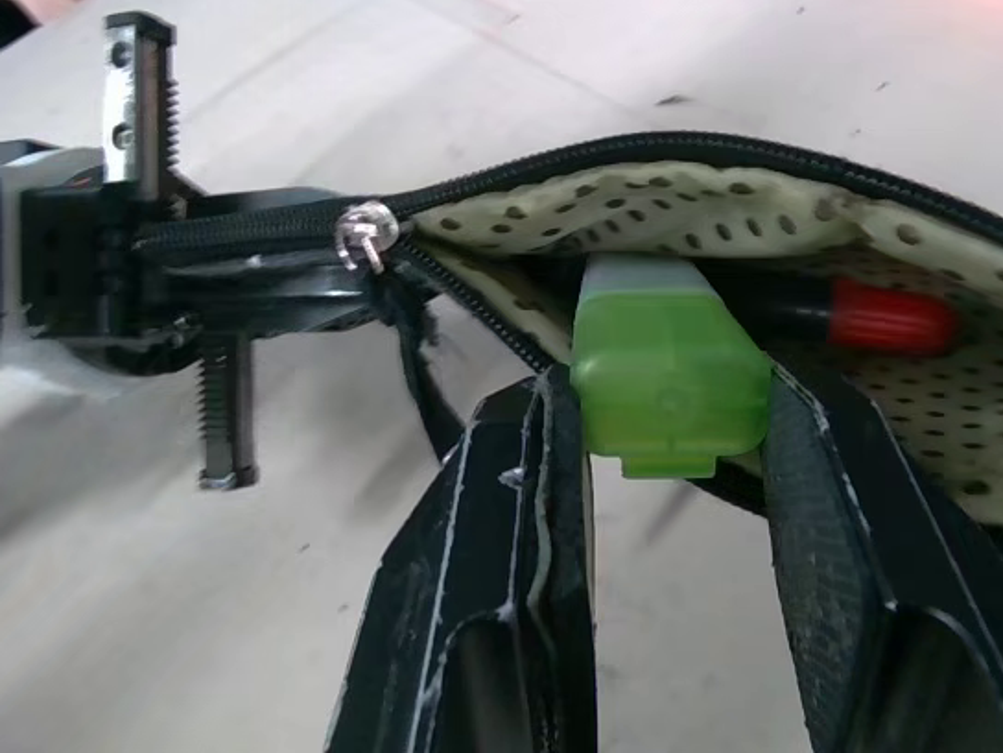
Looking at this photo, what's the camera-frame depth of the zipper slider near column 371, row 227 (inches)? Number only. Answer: 4.9
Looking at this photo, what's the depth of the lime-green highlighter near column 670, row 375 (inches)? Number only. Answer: 3.6
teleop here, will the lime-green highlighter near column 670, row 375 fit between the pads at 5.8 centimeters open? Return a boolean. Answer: True
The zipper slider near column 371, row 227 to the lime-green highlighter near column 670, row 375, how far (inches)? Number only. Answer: 2.4
